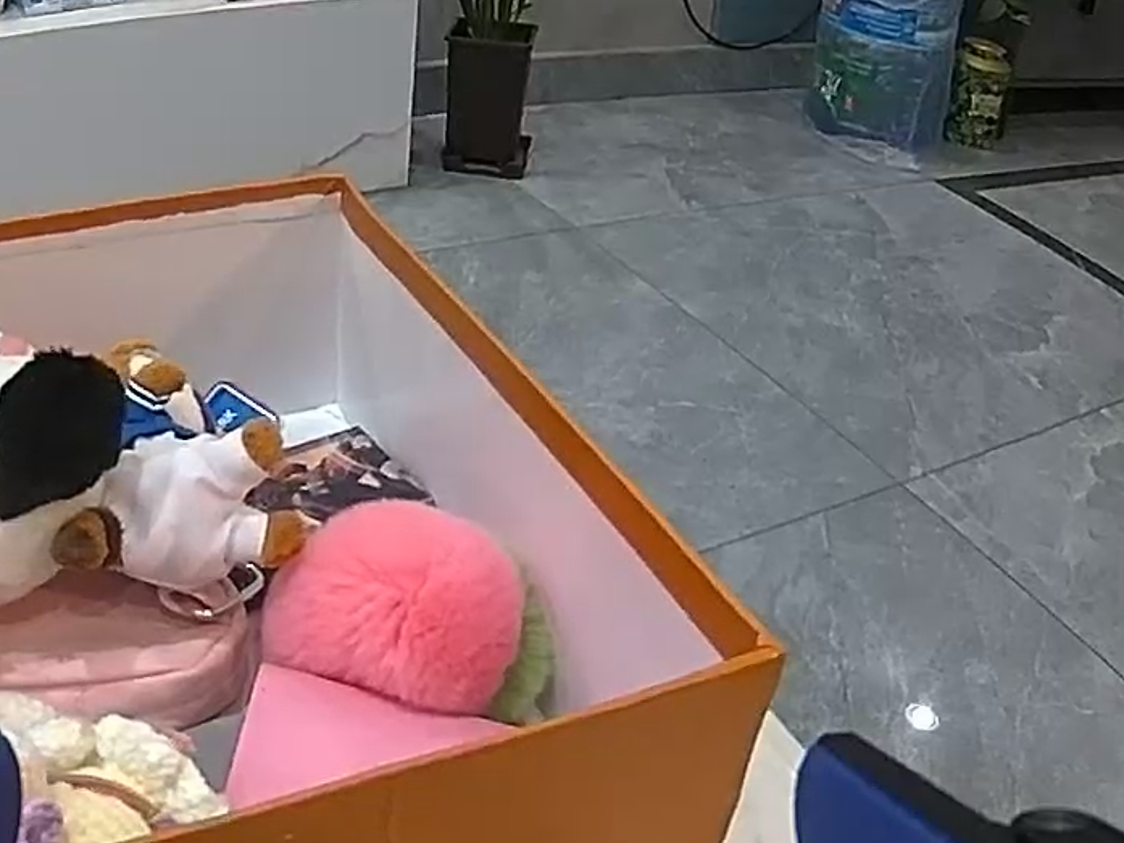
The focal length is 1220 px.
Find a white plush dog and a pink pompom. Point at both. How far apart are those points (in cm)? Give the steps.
White plush dog: pixel (16, 484), depth ≈ 32.6 cm
Pink pompom: pixel (403, 605), depth ≈ 36.4 cm
Offset in the image plane ≈ 11.3 cm
Depth offset = 36.4 − 32.6 = 3.8 cm
Total distance = √(offset in the image plane² + depth offset²) = √(11.3² + 3.8²) = 11.9 cm
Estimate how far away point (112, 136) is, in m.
1.526
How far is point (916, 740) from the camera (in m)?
0.958
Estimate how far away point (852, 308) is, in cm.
157.2
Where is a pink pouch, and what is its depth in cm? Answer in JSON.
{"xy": [113, 661], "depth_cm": 36.4}
